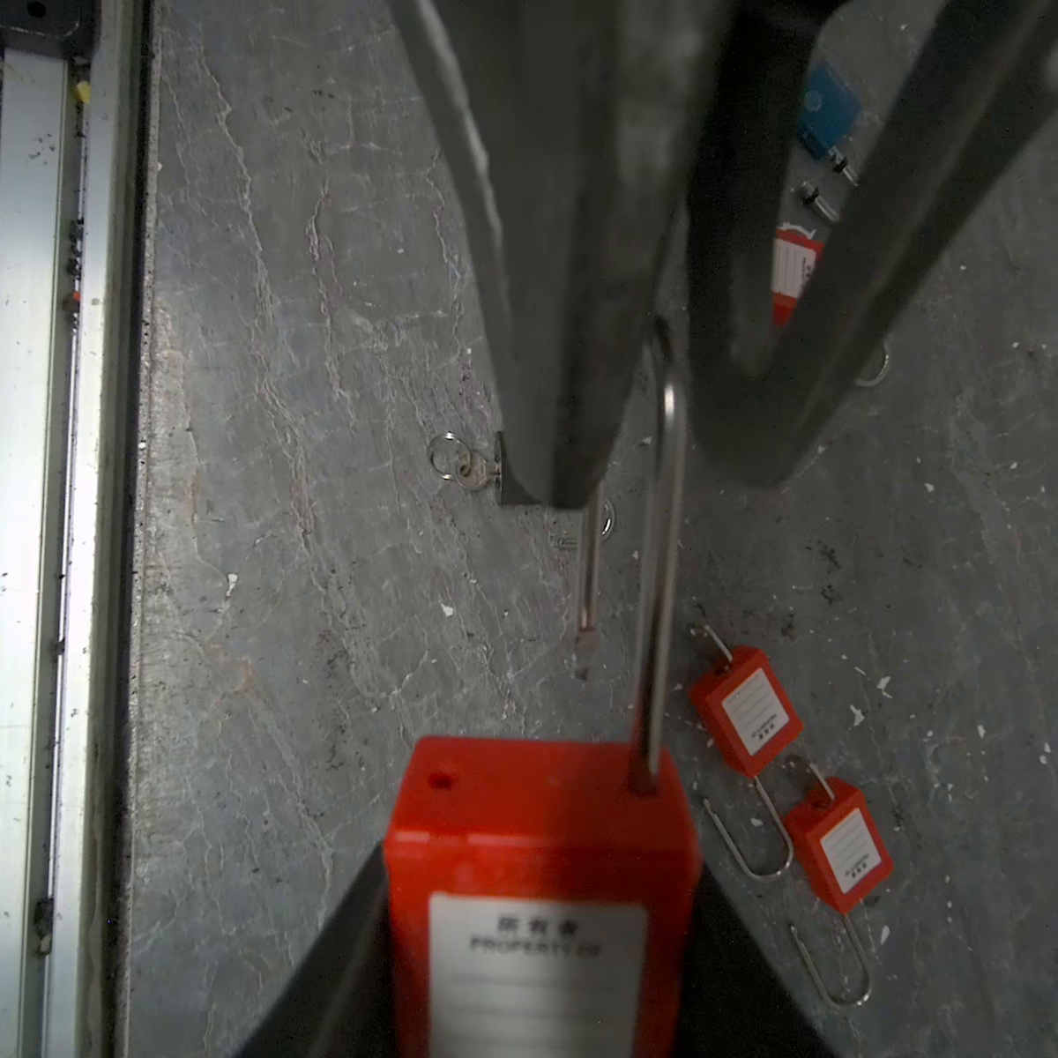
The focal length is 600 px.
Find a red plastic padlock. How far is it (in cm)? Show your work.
Location: (545, 868)
Edges: (390, 897), (692, 897)
Apparent size = 692 - 390 = 302 px
Physical size ≈ 3.8 cm
Depth = focal length · physical size / apparent size = 600 · 3.8 / 302 = 7.5 cm
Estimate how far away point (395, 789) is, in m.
0.261
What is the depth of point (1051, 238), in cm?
39.1
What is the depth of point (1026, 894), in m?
0.355
